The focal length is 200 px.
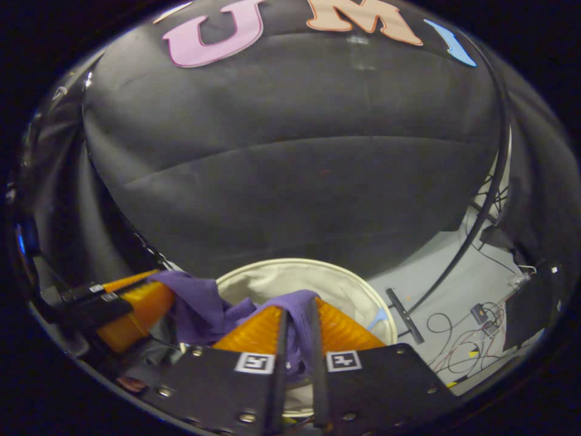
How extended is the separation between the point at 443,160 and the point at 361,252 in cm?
46.4

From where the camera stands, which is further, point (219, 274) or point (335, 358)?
point (219, 274)

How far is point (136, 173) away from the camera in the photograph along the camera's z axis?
0.406m

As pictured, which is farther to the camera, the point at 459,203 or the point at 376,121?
the point at 459,203

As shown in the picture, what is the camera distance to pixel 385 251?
0.673m

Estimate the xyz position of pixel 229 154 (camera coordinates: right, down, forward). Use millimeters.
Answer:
(-145, -169, 420)

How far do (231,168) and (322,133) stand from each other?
0.767 ft

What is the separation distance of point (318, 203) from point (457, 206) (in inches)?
22.80

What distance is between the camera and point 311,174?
459 millimetres

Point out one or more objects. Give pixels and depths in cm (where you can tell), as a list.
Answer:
- hamper (302, 275)
- grey floor (453, 284): 79.7 cm
- black frame pole (489, 200)
- purple garment (200, 303)

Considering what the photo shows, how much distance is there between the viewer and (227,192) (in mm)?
473

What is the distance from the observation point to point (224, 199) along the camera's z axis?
1.586 ft

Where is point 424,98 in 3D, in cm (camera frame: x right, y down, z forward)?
(34.5, -36.2, 31.8)

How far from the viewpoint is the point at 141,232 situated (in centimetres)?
52.7

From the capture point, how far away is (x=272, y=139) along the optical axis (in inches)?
16.00

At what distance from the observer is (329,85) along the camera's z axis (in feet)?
1.090

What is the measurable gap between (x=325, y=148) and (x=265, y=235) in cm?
32.3

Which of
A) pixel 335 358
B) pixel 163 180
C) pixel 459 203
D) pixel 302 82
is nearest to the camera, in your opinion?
pixel 335 358
